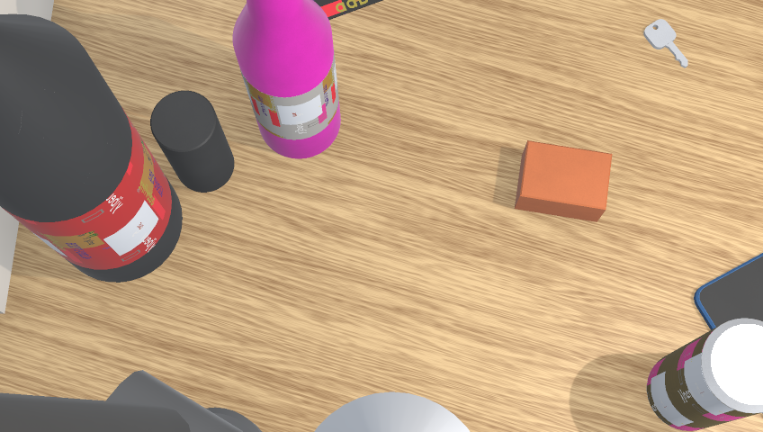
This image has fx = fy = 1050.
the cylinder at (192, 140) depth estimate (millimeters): 664
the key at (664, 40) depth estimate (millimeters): 776
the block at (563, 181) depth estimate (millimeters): 715
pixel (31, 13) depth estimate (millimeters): 733
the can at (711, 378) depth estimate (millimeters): 578
